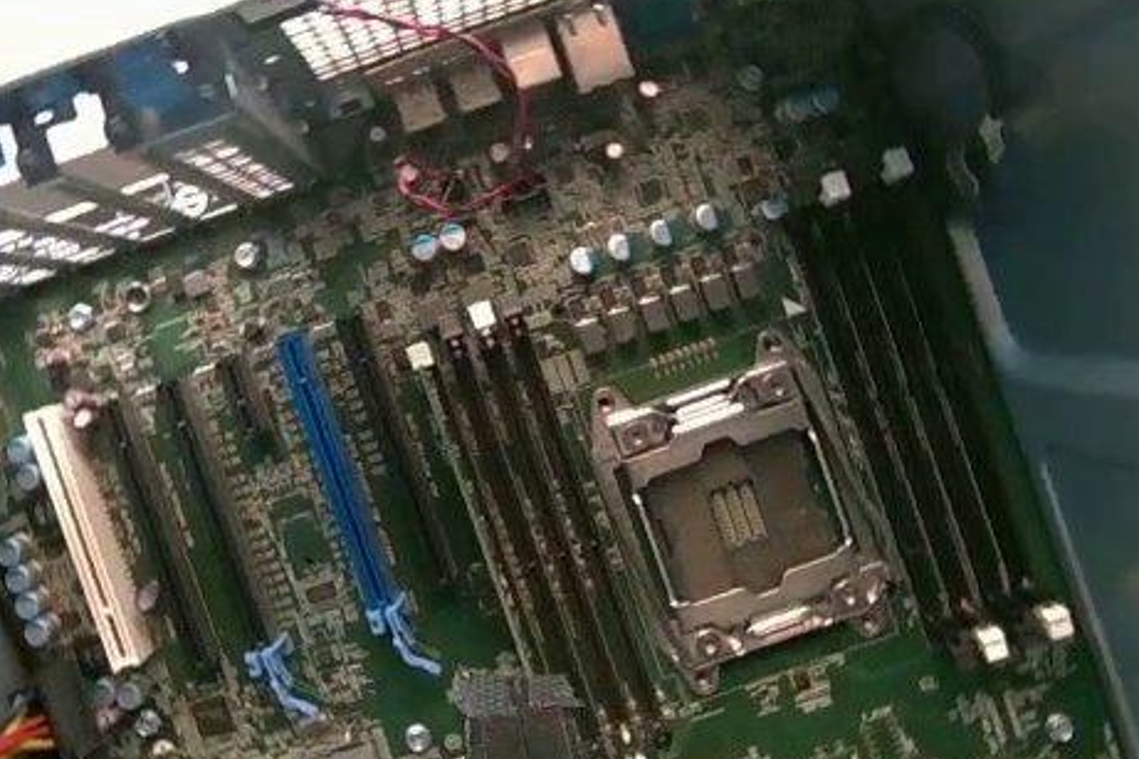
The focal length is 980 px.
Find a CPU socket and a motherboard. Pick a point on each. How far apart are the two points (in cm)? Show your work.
CPU socket: pixel (744, 513), depth ≈ 31.1 cm
Motherboard: pixel (638, 446), depth ≈ 30.5 cm
Difference across the image ≈ 4.1 cm
Depth difference = 31.1 − 30.5 = 0.6 cm
Distance = √(difference across the image² + depth difference²) = √(4.1² + 0.6²) = 4.1 cm
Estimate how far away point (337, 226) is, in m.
0.32
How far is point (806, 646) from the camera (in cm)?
31.1
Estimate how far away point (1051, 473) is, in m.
0.30
